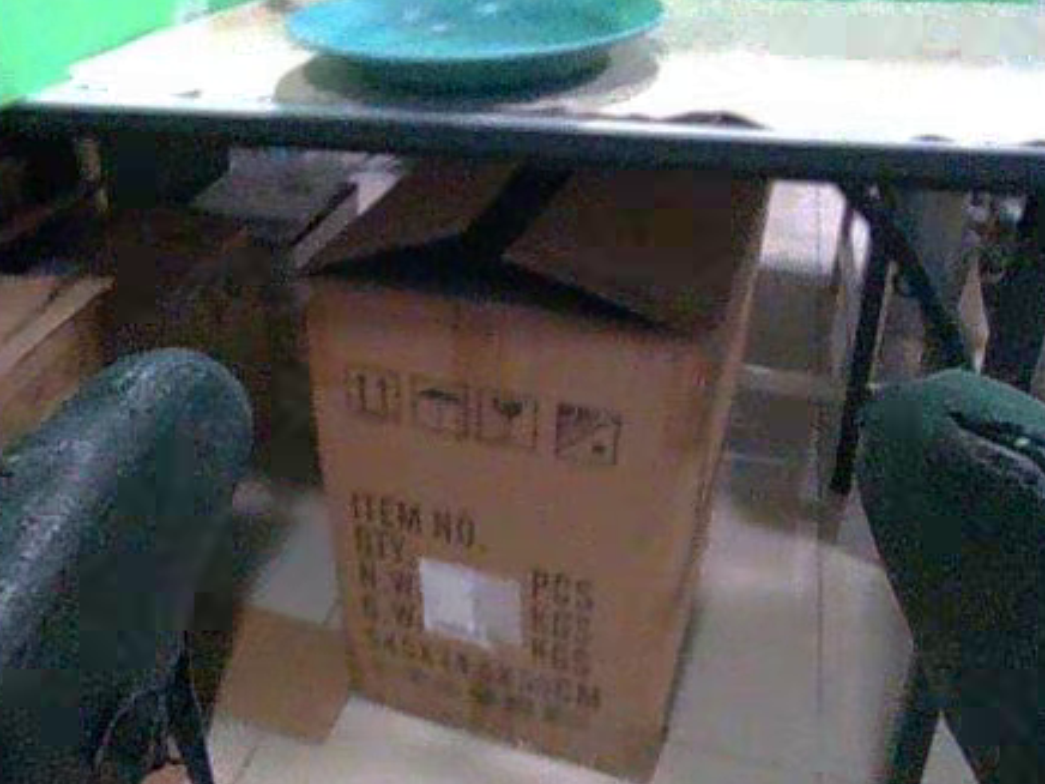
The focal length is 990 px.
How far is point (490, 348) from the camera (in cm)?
73.9
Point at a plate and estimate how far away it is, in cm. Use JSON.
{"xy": [475, 22], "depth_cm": 68.0}
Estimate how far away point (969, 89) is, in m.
0.553
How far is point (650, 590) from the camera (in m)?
0.794
